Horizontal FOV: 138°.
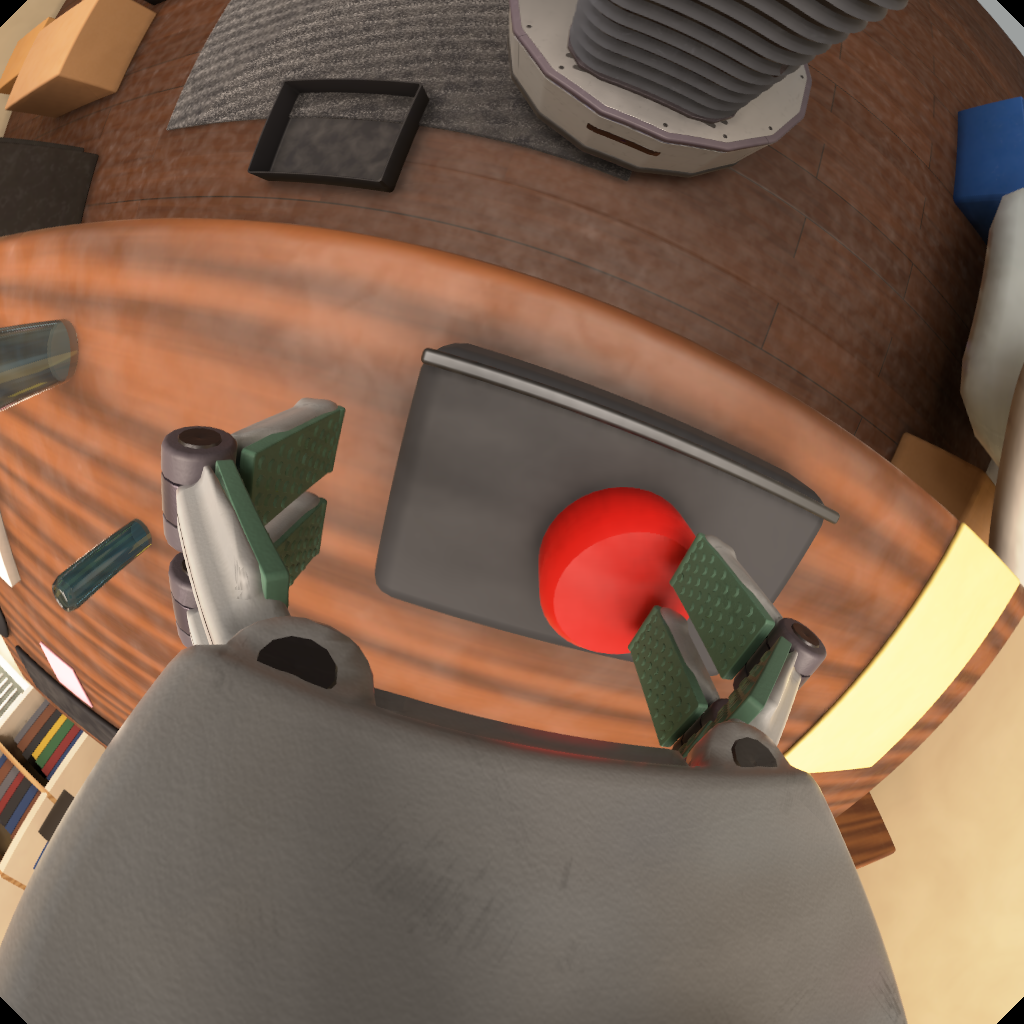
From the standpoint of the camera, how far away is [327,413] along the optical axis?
0.102 meters

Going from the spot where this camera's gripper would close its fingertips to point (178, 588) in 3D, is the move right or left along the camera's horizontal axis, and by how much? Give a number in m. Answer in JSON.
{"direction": "left", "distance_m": 0.068}

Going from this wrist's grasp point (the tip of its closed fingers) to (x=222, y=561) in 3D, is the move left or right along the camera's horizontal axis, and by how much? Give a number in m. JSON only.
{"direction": "left", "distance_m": 0.037}

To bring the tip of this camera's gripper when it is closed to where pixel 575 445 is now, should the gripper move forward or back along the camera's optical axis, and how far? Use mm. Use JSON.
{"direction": "forward", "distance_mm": 26}

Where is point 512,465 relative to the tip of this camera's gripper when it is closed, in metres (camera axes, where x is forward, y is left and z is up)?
(0.030, -0.003, 0.027)

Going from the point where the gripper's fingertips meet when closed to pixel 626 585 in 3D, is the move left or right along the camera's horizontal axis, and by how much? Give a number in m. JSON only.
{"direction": "right", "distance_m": 0.043}

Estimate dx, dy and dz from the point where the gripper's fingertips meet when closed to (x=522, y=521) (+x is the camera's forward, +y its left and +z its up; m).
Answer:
(0.040, -0.006, 0.006)

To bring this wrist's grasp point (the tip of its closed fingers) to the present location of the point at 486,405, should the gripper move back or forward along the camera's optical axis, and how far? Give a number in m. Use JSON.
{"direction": "forward", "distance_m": 0.021}

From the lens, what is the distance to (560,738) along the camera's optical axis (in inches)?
1.73

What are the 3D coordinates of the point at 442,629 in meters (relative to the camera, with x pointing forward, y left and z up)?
(0.260, 0.044, -0.074)

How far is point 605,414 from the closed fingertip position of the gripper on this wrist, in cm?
5.9

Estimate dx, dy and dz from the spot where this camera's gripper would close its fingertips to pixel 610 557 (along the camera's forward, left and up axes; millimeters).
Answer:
(12, -36, -6)

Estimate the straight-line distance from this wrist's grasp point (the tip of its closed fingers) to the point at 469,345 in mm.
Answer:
90

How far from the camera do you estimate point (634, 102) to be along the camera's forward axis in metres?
0.439

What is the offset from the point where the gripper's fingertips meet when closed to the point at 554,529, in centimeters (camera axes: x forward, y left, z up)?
(3.3, -1.9, 0.3)

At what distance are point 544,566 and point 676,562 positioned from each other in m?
0.048

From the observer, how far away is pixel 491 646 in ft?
0.866

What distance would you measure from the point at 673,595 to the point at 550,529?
54mm

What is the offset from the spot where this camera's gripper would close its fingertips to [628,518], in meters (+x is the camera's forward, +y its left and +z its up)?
(0.011, -0.042, 0.007)

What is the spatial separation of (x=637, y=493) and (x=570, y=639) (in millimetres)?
62
